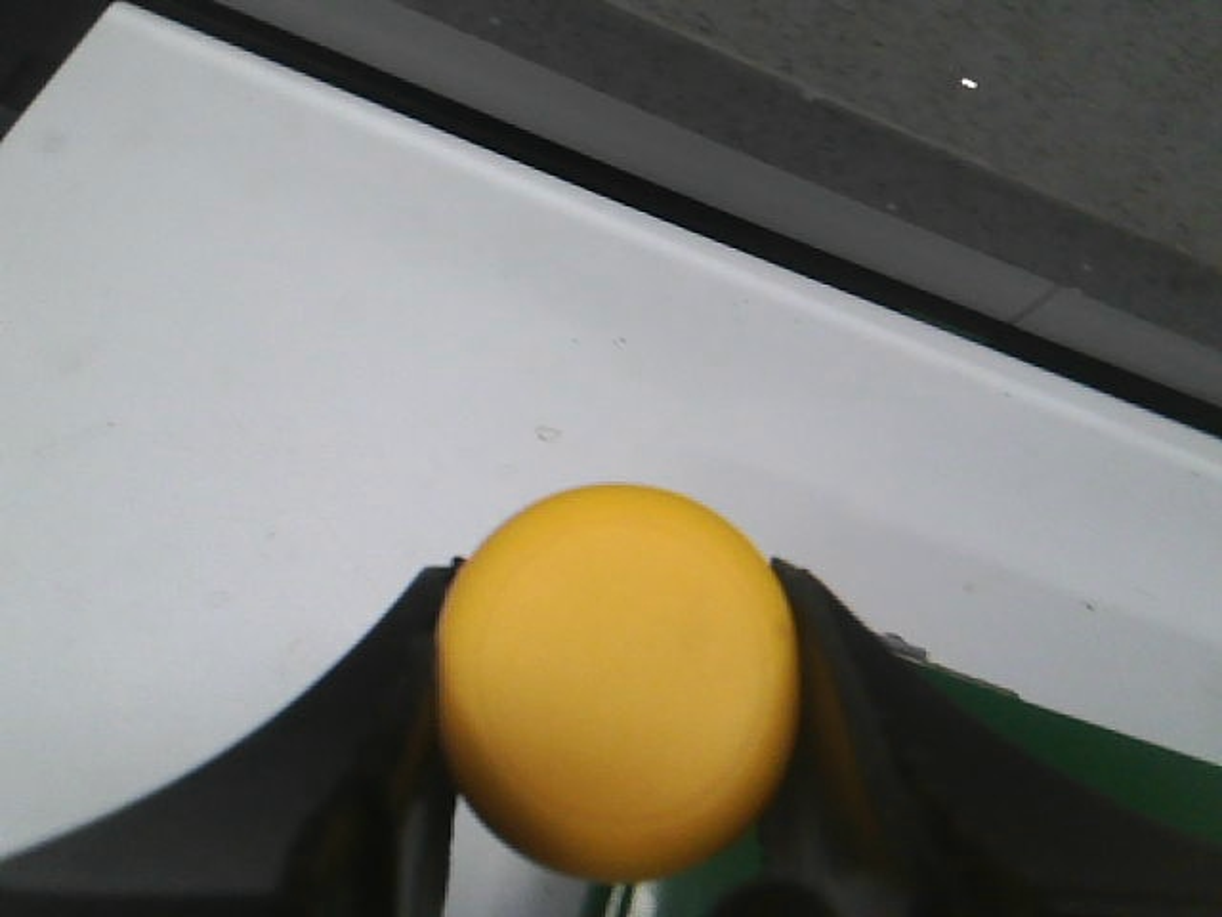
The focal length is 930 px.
Q1. How broad is the yellow button at column 617, row 648? (in centimetres) Answer in JSON.
A1. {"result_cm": 3.8}

Q2. Depth reading at the yellow button at column 617, row 648? (in centimetres) Answer in JSON.
A2. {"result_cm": 9.8}

